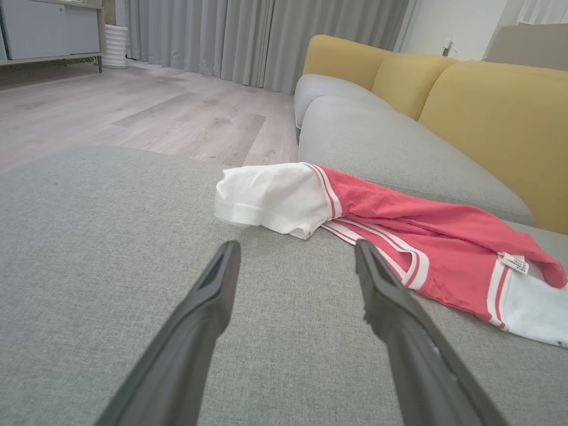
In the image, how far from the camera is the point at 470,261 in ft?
0.90

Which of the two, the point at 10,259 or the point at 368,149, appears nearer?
the point at 10,259

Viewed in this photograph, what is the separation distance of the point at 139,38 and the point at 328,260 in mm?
4122

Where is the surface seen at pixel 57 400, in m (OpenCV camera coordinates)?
(-0.121, 0.099, 0.147)

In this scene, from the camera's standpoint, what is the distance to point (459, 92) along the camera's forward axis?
1.23 m

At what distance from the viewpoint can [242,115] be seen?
7.290 ft

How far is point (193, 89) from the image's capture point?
2.69 meters

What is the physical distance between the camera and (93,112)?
5.429 ft

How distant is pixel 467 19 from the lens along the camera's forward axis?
72.50 inches

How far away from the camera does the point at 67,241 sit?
0.798 feet

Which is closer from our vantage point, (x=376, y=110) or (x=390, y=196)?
(x=390, y=196)

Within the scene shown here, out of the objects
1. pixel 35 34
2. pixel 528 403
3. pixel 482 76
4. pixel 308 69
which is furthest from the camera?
pixel 308 69

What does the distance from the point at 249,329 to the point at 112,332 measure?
8.7 centimetres

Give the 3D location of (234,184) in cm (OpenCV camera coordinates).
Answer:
(-4.3, -2.5, 25.6)

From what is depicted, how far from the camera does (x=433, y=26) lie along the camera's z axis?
2.33m

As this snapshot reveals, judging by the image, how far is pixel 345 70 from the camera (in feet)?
8.66

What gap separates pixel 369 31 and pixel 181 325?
3.88m

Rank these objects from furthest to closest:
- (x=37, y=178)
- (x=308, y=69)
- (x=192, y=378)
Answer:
(x=308, y=69), (x=37, y=178), (x=192, y=378)

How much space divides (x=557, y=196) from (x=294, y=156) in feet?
3.92

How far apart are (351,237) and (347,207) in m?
0.03

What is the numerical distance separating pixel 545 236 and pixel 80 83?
8.944ft

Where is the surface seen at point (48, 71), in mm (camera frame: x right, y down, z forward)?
(-1815, -1088, 2250)

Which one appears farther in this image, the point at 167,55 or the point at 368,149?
the point at 167,55
